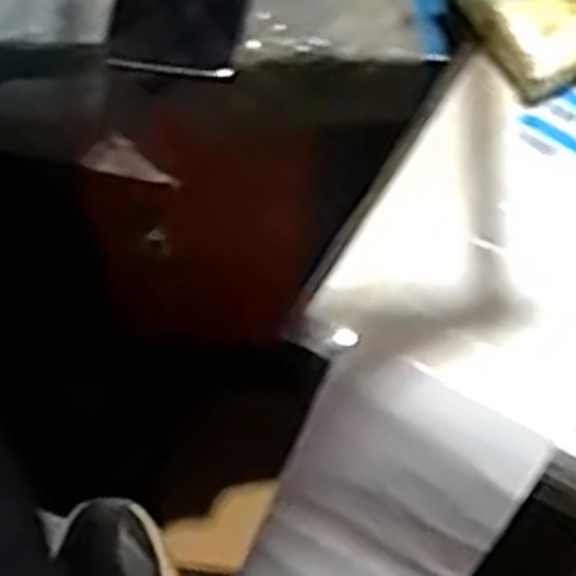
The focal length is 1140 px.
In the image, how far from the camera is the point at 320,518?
0.596 metres

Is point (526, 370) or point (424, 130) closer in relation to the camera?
point (526, 370)

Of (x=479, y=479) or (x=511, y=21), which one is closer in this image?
(x=479, y=479)

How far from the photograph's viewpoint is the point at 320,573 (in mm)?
614

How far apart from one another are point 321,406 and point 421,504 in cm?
7.0

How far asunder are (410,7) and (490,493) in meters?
0.297

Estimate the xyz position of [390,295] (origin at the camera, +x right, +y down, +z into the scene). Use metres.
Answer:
(0.051, 0.004, 0.565)

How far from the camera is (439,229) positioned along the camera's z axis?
583 millimetres

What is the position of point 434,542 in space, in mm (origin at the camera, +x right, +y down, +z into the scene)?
(74, 129, 570)

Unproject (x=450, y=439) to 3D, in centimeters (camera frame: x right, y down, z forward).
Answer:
(7.7, 7.2, 53.9)

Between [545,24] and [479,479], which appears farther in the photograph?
[545,24]

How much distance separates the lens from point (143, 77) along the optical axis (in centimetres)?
66.1

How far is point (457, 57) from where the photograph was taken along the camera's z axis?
0.645 meters

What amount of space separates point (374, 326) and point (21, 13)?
286mm

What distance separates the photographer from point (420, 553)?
57.9cm

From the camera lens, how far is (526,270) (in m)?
0.572

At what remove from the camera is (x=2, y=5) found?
67.2 cm

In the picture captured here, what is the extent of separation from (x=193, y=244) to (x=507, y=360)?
1.369 ft

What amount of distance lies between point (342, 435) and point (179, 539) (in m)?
0.508

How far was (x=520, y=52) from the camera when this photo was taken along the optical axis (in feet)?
2.003

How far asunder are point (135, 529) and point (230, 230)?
24.7 cm
